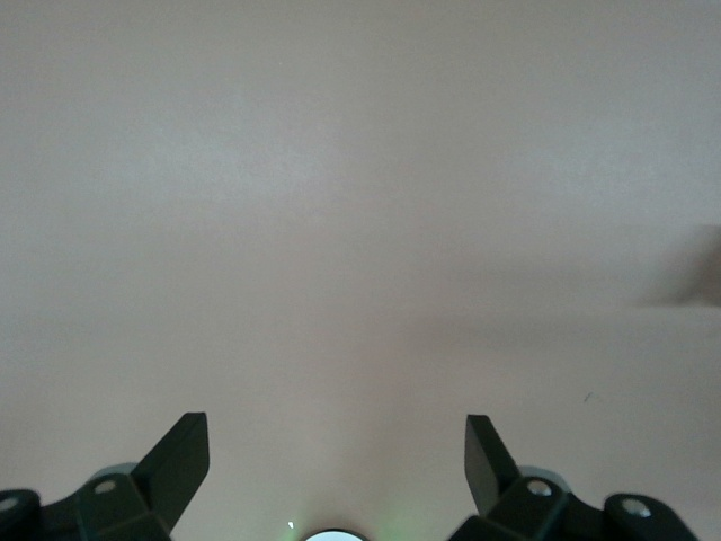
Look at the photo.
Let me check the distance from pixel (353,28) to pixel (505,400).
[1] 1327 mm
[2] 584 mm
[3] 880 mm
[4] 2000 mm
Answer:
2
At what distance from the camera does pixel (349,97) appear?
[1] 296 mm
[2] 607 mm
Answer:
2
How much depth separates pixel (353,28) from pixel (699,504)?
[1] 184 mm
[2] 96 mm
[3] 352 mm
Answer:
2
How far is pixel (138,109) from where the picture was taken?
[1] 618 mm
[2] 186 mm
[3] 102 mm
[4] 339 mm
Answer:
1
